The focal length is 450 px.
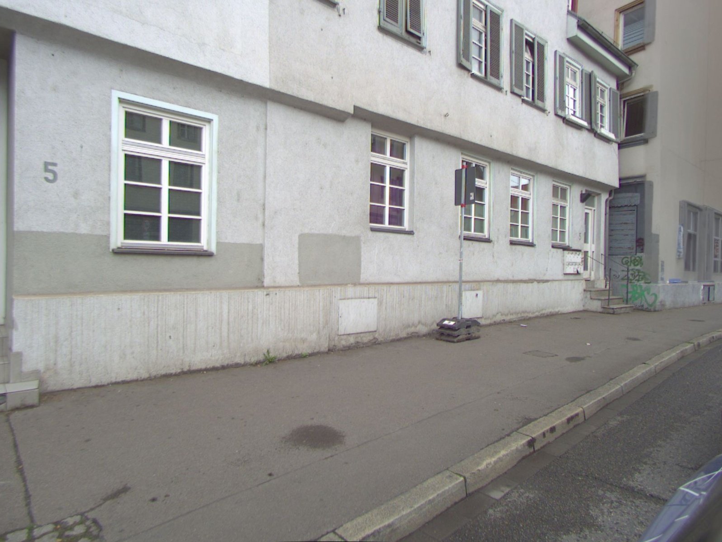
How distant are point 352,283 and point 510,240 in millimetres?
4947

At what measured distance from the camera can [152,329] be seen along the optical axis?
4848 millimetres

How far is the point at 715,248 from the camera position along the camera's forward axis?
1590 centimetres

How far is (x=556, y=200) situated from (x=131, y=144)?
34.4ft

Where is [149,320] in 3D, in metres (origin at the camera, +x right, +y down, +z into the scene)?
(-2.34, 0.52, 4.81)

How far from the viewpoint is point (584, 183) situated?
12940 millimetres

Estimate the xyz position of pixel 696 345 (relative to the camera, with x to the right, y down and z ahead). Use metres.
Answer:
(5.90, 1.26, 8.30)

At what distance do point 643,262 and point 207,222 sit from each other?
535 inches

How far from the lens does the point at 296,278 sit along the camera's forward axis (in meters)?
6.32

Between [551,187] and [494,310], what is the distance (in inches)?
154

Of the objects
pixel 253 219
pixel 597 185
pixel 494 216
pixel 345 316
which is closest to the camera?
pixel 253 219

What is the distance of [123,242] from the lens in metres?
4.87

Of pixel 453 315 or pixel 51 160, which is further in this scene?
pixel 453 315

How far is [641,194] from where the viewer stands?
1416cm

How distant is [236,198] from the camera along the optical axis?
5715 millimetres

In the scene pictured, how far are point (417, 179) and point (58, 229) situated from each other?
18.5 feet

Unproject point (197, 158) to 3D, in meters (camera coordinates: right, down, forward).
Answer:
(-2.03, -1.35, 5.43)

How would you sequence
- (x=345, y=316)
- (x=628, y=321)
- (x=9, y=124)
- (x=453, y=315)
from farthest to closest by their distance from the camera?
1. (x=628, y=321)
2. (x=453, y=315)
3. (x=345, y=316)
4. (x=9, y=124)

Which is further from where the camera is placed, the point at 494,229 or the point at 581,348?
the point at 494,229

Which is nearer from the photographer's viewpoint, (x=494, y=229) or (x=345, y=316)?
(x=345, y=316)

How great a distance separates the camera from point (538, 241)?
36.6 ft

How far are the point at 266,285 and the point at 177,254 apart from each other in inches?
49.3

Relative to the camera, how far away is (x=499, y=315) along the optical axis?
9.91 m
